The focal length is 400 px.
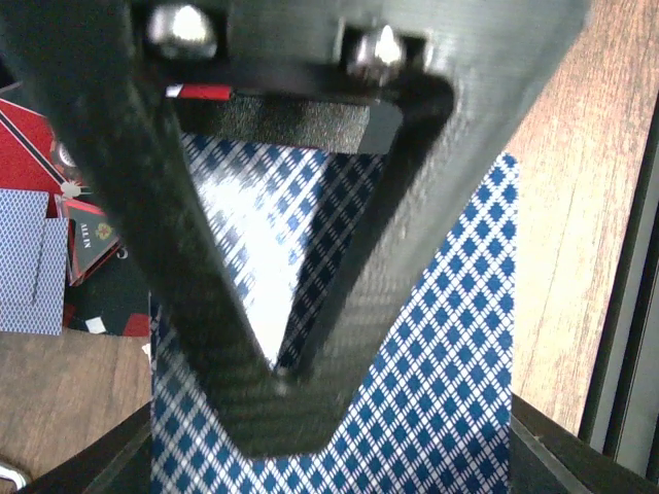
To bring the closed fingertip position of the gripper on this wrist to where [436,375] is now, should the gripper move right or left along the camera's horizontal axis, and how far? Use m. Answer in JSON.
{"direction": "right", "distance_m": 0.017}

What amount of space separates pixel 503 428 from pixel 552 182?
267mm

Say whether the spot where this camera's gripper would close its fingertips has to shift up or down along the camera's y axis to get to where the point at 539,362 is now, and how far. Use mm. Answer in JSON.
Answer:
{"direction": "down", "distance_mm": 43}

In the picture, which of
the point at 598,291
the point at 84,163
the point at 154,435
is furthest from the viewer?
the point at 598,291

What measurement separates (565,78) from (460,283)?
0.30 m

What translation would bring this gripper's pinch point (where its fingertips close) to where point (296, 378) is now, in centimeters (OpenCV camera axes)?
(-0.7, -1.5, -3.2)

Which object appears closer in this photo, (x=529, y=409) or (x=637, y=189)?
(x=529, y=409)

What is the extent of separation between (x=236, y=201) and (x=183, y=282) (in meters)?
0.02

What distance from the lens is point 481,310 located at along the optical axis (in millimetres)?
68

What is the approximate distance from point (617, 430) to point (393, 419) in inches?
11.21

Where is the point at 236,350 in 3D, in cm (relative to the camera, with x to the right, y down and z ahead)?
(-1.4, 1.4, 5.8)

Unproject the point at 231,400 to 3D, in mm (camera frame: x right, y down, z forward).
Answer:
(-16, 23, 61)

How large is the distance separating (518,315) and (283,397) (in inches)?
10.19

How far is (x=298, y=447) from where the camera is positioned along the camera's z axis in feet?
0.21

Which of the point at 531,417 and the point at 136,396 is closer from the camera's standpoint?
the point at 531,417

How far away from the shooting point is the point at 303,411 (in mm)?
63

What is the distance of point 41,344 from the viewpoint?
0.30m

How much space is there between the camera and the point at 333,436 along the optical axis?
6.6cm

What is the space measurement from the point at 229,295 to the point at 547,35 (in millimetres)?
52

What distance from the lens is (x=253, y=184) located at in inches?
2.63

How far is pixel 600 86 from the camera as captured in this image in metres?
0.29

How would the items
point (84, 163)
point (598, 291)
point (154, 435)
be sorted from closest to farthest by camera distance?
point (84, 163)
point (154, 435)
point (598, 291)

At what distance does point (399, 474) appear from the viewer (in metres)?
0.05

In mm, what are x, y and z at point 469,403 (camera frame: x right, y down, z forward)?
(23, 26, 67)

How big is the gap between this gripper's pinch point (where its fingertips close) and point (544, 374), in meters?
0.24

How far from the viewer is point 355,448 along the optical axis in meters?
0.07

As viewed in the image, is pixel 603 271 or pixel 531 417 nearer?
pixel 531 417
